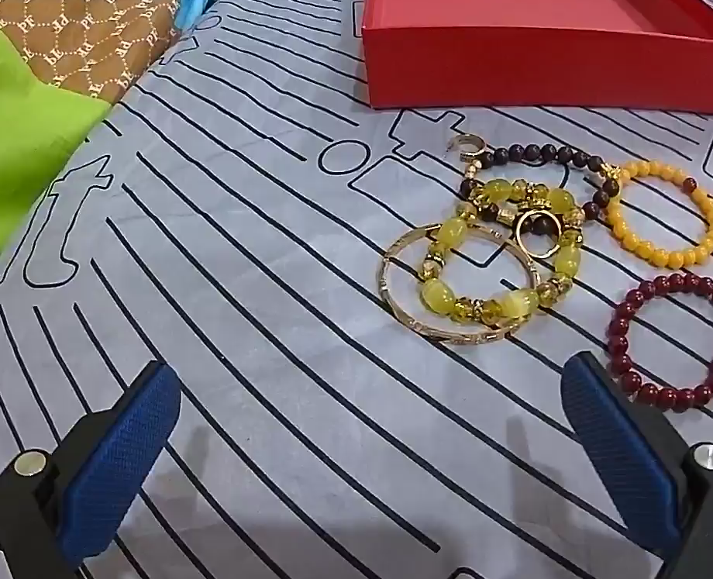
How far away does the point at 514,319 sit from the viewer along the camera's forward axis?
16.6 cm

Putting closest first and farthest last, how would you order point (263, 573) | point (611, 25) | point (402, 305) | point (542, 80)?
point (263, 573)
point (402, 305)
point (542, 80)
point (611, 25)

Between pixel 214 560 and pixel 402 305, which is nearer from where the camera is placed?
pixel 214 560

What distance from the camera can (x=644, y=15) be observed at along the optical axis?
0.986 ft

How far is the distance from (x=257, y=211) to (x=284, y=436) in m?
0.106

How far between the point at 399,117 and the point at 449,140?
0.036 metres

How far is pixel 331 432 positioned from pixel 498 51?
191 millimetres

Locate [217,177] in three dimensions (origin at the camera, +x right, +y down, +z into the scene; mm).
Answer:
(-71, -55, 228)

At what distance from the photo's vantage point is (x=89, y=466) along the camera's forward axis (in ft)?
0.243

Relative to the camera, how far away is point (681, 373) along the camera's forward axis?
0.145 m

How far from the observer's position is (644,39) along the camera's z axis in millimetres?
188

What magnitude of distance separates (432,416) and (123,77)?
0.335 meters

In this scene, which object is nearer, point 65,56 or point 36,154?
point 36,154

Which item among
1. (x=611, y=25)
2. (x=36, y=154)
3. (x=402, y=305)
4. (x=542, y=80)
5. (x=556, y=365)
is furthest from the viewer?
(x=611, y=25)

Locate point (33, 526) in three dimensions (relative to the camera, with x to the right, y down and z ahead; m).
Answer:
(-0.049, 0.039, 0.054)

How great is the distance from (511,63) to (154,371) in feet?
0.700

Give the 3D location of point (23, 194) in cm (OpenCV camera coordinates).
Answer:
(-22.9, -5.6, 26.5)

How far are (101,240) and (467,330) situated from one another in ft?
0.568

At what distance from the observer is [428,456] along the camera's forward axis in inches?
5.65

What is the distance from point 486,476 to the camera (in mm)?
137

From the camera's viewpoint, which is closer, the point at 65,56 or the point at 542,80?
the point at 542,80

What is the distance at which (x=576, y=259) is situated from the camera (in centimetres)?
17.2

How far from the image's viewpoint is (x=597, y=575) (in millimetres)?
111
